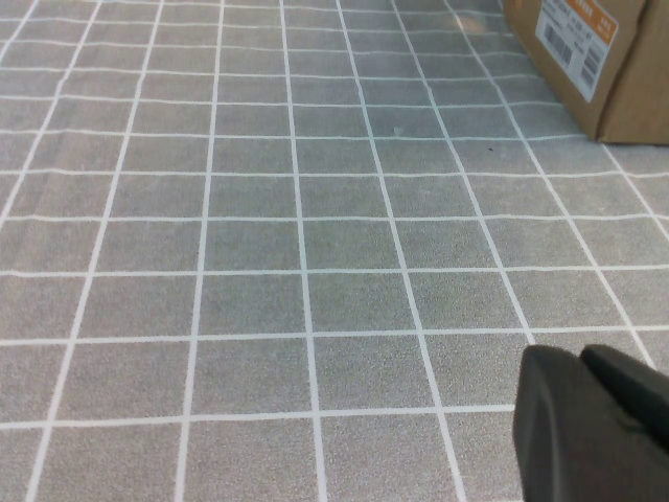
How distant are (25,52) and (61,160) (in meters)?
0.14

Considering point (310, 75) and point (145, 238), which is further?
point (310, 75)

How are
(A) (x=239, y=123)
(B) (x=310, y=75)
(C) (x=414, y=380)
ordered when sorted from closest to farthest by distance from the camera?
1. (C) (x=414, y=380)
2. (A) (x=239, y=123)
3. (B) (x=310, y=75)

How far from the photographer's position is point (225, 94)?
0.42 meters

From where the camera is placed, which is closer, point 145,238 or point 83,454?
point 83,454

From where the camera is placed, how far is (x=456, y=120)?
16.27 inches

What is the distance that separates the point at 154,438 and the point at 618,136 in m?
0.33

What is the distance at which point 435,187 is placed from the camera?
1.178 feet

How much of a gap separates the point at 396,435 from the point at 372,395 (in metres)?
0.02

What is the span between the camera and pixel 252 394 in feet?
0.82

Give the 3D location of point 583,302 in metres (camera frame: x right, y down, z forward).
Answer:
(0.118, 0.017, 0.298)

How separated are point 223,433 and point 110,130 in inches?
8.84

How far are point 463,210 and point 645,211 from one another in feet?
0.33

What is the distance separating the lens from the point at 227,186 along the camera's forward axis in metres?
0.35

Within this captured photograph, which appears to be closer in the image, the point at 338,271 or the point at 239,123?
the point at 338,271

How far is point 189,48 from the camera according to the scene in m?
0.47

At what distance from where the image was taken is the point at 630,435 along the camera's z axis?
7.7 cm

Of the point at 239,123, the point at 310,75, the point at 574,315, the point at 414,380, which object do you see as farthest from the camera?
the point at 310,75

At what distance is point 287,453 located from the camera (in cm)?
23.3

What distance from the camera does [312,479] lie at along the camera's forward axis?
22.6cm

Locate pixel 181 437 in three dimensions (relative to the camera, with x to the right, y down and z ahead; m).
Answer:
(-0.055, 0.064, 0.236)

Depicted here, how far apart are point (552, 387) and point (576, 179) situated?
30.9 cm

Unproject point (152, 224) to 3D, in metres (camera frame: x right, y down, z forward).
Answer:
(-0.091, -0.021, 0.323)
